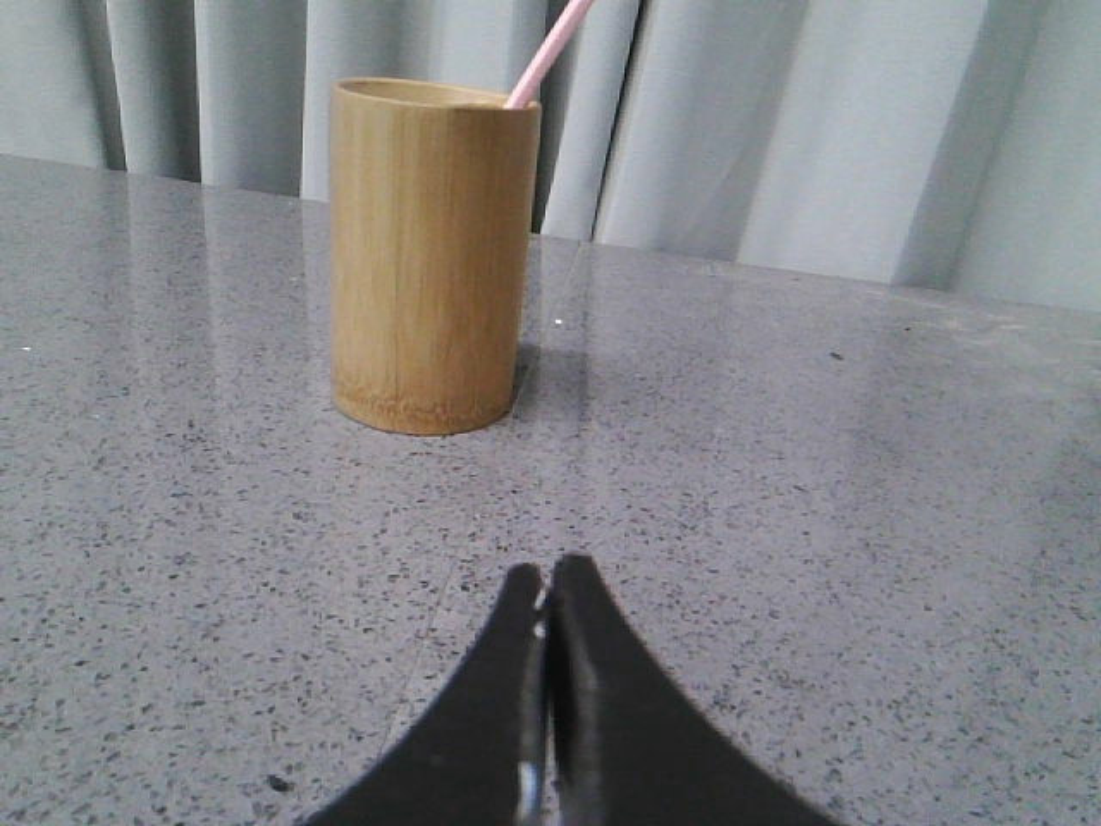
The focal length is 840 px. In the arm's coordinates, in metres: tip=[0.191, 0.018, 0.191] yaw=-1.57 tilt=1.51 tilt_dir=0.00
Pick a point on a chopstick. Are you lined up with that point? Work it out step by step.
Chopstick: at (551, 52)
Spot straight below the gripper: below the image
Gap right in the image ~ -0.007 m
Gap up in the image ~ 0.269 m
Image right, in the arm's axes = (cos(yaw), sin(yaw)) = (cos(-1.57), sin(-1.57)) = (0.001, -1.000)
Image up, in the arm's axes = (-sin(yaw), cos(yaw)) = (1.000, 0.001)
Move = gap right * image right + gap up * image up = -0.007 * (0.001, -1.000) + 0.269 * (1.000, 0.001) = (0.269, 0.007) m
Goal = tip + move = (0.191, 0.018) + (0.269, 0.007) = (0.460, 0.025) m
Distance to move = sqrt(0.269**2 + 0.007**2) = 0.269 m
Lined up (within 0.02 m)? 0.269 >= 0.02, so no
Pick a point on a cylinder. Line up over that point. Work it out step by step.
Cylinder: at (430, 257)
Spot straight below the gripper: below the image
Gap right in the image ~ -0.046 m
Gap up in the image ~ 0.210 m
Image right, in the arm's axes = (cos(yaw), sin(yaw)) = (cos(-1.57), sin(-1.57)) = (0.001, -1.000)
Image up, in the arm's axes = (-sin(yaw), cos(yaw)) = (1.000, 0.001)
Move = gap right * image right + gap up * image up = -0.046 * (0.001, -1.000) + 0.210 * (1.000, 0.001) = (0.210, 0.046) m
Goal = tip + move = (0.191, 0.018) + (0.210, 0.046) = (0.401, 0.064) m
Distance to move = sqrt(0.210**2 + 0.046**2) = 0.215 m
Already lined up (within 0.02 m)? 0.215 >= 0.02, so no
